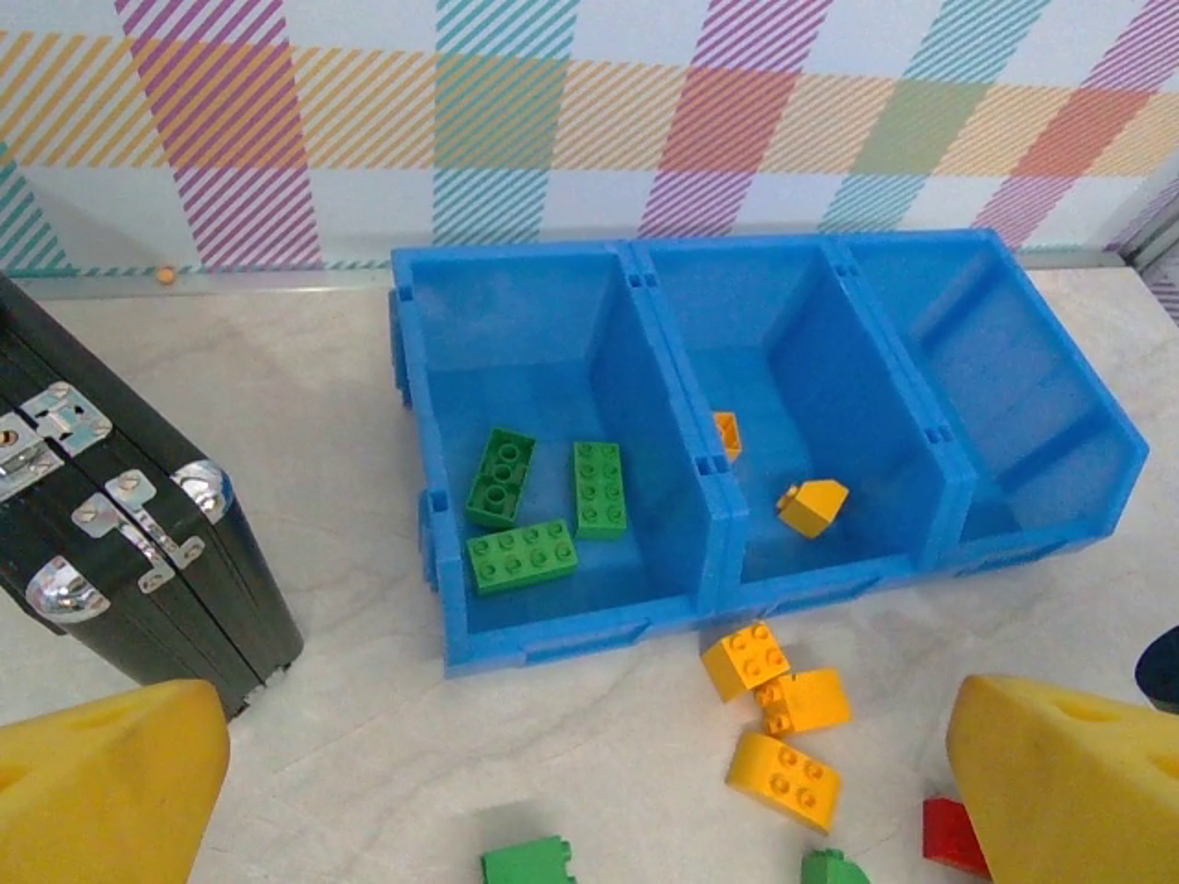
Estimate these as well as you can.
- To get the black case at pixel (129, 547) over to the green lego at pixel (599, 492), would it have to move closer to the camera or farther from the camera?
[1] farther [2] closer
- 1
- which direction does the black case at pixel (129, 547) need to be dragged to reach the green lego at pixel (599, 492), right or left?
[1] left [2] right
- 2
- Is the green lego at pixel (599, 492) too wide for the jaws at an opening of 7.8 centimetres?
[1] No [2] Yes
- 1
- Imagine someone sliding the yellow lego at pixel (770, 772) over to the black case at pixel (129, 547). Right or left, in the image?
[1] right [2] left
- 2
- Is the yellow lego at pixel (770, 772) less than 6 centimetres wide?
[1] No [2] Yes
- 2
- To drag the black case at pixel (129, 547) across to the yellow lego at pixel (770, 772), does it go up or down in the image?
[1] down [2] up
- 1
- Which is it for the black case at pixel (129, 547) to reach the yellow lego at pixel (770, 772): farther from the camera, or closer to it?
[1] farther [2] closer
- 1
